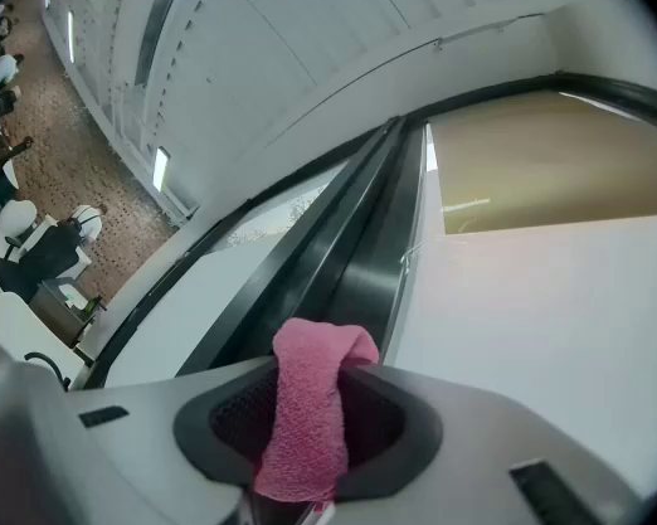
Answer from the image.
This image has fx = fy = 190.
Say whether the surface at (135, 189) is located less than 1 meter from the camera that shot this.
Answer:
no
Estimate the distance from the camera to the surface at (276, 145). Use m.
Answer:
Estimated at 1.33 meters.
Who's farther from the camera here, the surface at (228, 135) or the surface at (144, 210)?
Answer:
It's the surface at (144, 210).
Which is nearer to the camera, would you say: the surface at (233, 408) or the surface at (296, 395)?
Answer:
The surface at (233, 408), I think.
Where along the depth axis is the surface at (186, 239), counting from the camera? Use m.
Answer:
Looks like 2.30 meters.
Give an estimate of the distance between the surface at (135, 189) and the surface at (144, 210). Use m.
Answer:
Best guess: 0.49 meters.
